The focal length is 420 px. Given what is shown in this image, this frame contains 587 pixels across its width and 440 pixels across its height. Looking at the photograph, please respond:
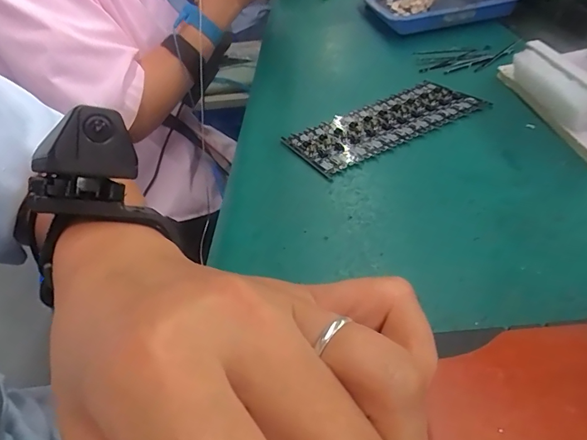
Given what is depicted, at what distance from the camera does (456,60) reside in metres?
0.459

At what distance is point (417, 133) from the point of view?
0.348 m

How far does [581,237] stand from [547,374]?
0.417 feet

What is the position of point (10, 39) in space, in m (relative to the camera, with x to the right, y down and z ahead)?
(-0.285, -0.182, 0.426)

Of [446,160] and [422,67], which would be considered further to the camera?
[422,67]

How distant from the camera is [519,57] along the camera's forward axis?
1.160 ft

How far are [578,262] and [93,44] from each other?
479 millimetres

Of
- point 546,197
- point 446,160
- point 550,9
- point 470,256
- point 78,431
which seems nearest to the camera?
point 78,431

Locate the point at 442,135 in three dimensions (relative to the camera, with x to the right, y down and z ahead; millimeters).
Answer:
(121, -69, 344)

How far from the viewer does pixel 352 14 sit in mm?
678

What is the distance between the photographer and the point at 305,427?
85 millimetres

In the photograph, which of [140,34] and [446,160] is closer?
[446,160]

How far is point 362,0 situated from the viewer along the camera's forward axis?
0.651 metres

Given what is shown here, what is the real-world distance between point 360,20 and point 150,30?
11.92 inches

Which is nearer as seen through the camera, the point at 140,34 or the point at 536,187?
the point at 536,187

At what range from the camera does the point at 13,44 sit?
0.429m

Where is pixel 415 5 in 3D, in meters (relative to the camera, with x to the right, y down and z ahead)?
(0.174, -0.305, 0.600)

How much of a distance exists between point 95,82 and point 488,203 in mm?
424

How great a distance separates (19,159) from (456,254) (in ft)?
0.851

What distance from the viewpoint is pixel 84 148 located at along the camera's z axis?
16.7 centimetres

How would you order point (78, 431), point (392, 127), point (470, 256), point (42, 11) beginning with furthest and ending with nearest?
point (42, 11) → point (392, 127) → point (470, 256) → point (78, 431)

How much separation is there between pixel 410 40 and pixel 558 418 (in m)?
0.497

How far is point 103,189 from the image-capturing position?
18.3cm
